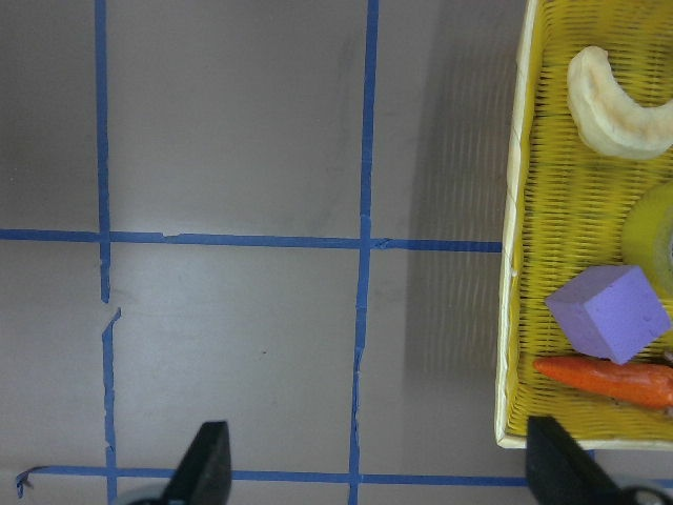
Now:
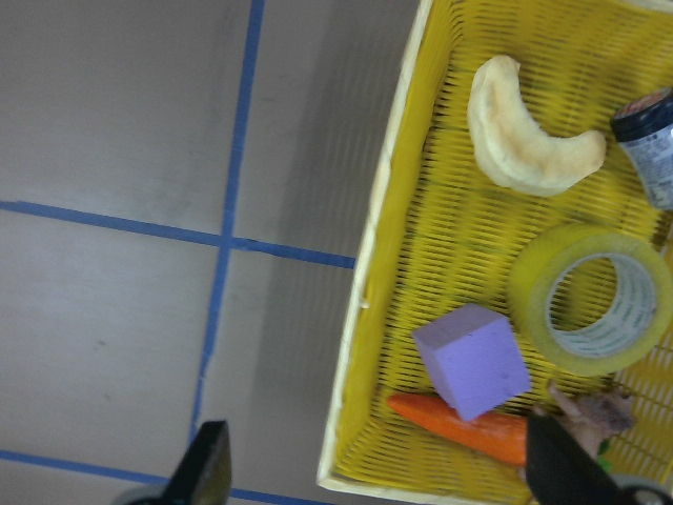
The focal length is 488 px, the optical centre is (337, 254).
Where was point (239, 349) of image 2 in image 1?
[387, 340]
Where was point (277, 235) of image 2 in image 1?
[409, 231]
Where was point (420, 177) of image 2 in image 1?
[530, 160]
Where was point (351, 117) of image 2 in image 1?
[463, 119]
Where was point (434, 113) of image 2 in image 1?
[536, 104]
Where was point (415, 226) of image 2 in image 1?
[533, 204]
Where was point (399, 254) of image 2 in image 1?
[522, 230]
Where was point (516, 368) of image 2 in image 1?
[656, 311]
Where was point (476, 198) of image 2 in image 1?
[582, 172]
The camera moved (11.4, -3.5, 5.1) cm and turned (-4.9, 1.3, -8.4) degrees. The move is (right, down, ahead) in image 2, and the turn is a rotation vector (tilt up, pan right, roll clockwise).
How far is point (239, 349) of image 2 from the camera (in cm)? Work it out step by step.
In image 1: (387, 340)
Lens distortion: small
Without the rotation = (387, 340) rotated by (4.9, -1.3, 8.4) degrees = (365, 303)
Parallax in x = 365 - 239 = 126 px
Pixels from centre = 365 - 337 = 28 px
Depth = (focal length * move right - pixels from centre * move ahead) / parallax = (488 * 11.4 - 28 * 5.1) / 126 = (5563.2 - 142.8) / 126 = 5420.4 / 126 = 43.0 cm
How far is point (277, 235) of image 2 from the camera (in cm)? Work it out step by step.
In image 1: (409, 231)
Lens distortion: small
Without the rotation = (409, 231) rotated by (4.9, -1.3, 8.4) degrees = (404, 199)
Parallax in x = 404 - 277 = 127 px
Pixels from centre = 404 - 337 = 67 px
Depth = (focal length * move right - pixels from centre * move ahead) / parallax = (488 * 11.4 - 67 * 5.1) / 127 = (5563.2 - 341.7) / 127 = 5221.5 / 127 = 41.1 cm
